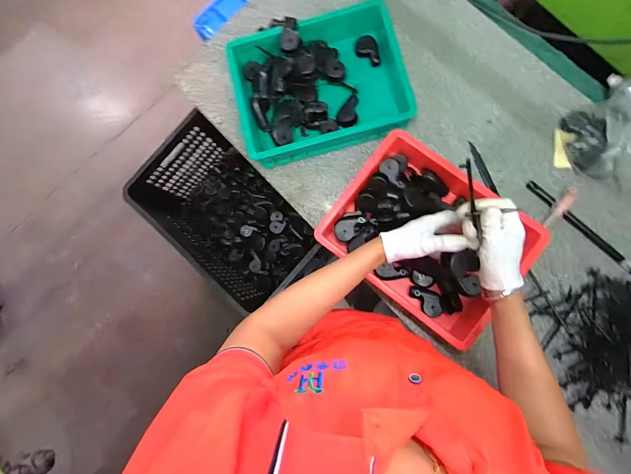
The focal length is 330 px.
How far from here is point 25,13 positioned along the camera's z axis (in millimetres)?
1717

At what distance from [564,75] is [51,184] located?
2.070 m

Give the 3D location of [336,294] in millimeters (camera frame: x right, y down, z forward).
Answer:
(31, 82, 471)

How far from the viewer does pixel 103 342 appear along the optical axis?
150.7 cm

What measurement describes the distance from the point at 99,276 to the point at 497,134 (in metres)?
1.656

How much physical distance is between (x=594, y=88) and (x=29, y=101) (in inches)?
90.24

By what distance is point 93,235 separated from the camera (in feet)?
5.128

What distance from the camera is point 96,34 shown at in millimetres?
1618

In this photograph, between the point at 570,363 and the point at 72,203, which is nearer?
the point at 570,363

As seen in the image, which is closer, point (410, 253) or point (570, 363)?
point (410, 253)

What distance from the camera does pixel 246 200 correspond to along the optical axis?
1.068 m

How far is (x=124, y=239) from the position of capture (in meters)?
1.560

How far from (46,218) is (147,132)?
2.048 ft

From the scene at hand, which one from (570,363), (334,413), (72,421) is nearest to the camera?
(334,413)

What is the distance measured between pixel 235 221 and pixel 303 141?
458mm

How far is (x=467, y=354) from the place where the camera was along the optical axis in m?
0.633

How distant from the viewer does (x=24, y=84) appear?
5.465ft

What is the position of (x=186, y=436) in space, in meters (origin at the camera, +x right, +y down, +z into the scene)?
(-0.088, 0.137, 0.231)

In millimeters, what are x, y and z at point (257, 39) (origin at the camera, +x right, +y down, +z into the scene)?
(-117, -400, 666)

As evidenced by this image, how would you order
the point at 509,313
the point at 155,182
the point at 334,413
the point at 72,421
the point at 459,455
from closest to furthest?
the point at 459,455, the point at 334,413, the point at 509,313, the point at 155,182, the point at 72,421

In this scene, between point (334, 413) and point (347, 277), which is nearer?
point (334, 413)

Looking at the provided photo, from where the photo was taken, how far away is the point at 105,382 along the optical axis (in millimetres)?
1500

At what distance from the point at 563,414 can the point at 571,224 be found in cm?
38.8
